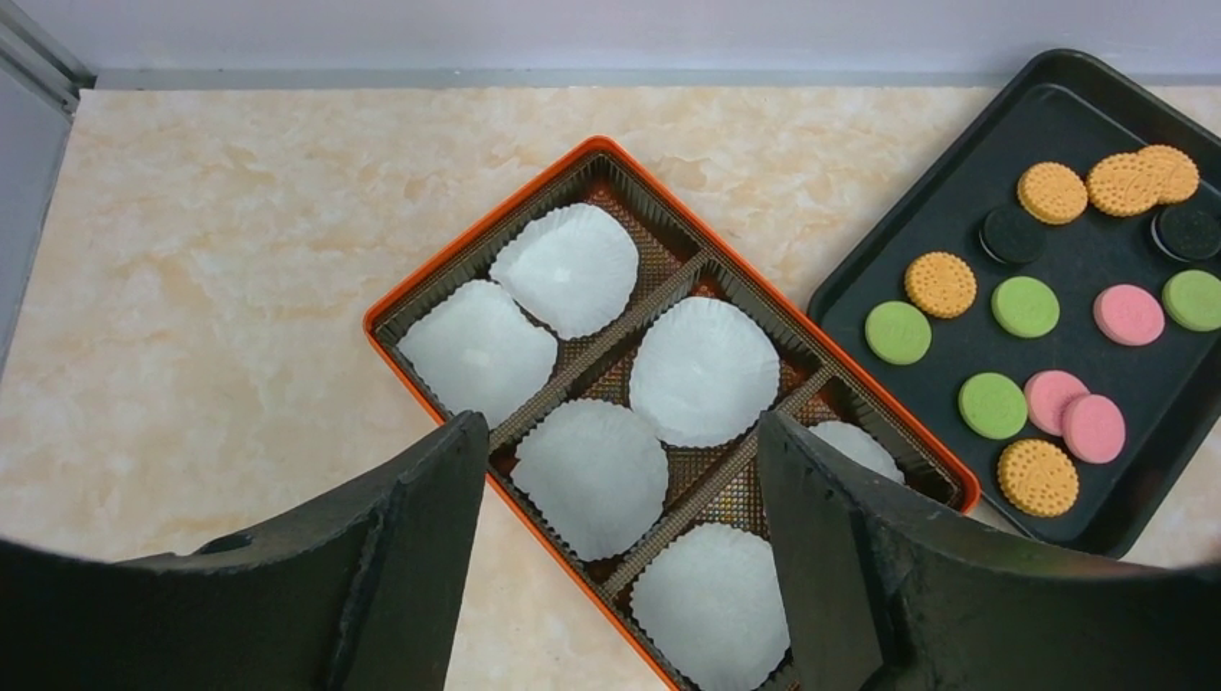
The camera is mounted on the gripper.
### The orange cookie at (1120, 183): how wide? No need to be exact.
5 centimetres wide.

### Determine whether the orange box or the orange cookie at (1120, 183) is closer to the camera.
The orange box is nearer.

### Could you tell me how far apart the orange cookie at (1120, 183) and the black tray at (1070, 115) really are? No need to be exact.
7 centimetres or so.

